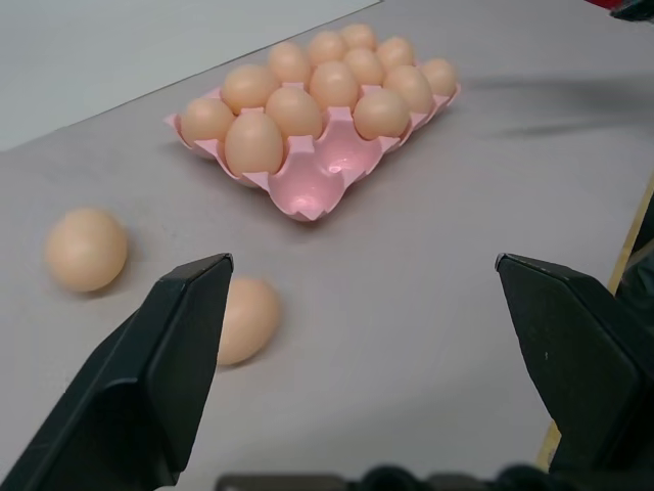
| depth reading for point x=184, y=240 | 24 cm |
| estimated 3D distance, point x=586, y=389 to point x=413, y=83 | 29 cm |
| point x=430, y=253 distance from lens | 26 cm |
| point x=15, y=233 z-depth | 23 cm |
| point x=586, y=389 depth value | 7 cm |
